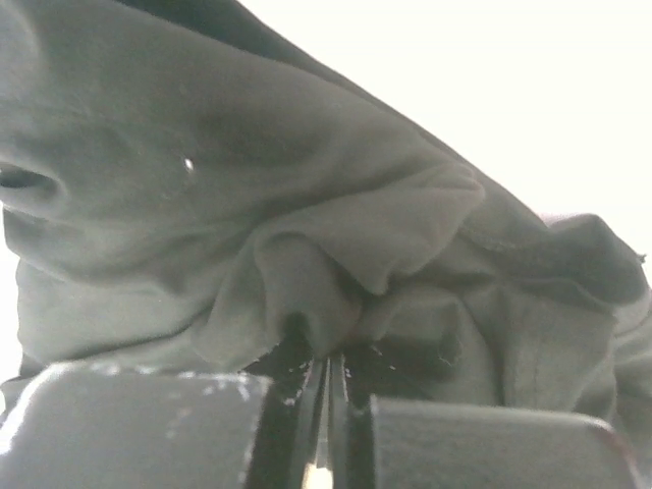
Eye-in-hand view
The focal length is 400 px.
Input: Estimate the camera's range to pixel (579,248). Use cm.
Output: 13.9cm
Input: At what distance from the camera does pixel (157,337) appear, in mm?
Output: 161mm
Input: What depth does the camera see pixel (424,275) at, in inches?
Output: 5.4in
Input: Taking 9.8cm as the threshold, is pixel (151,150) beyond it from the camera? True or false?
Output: true
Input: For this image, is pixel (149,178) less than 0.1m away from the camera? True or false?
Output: false
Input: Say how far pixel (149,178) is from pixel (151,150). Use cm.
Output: 0.9cm
